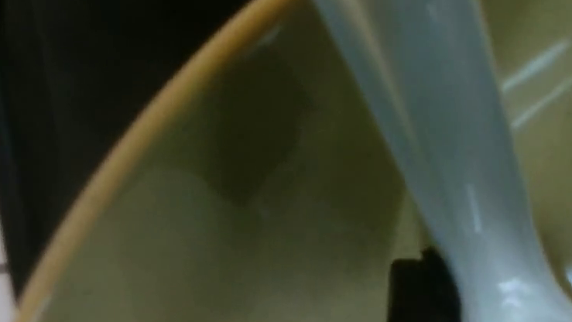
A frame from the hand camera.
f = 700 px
depth from camera for pixel 172,69
Answer:
About 0.160 m
Range to pixel 69,53?
Answer:
About 0.160 m
What distance is pixel 304,282 from the camera at?
Answer:
About 0.154 m
Say the depth of pixel 76,70.
Answer:
About 0.161 m
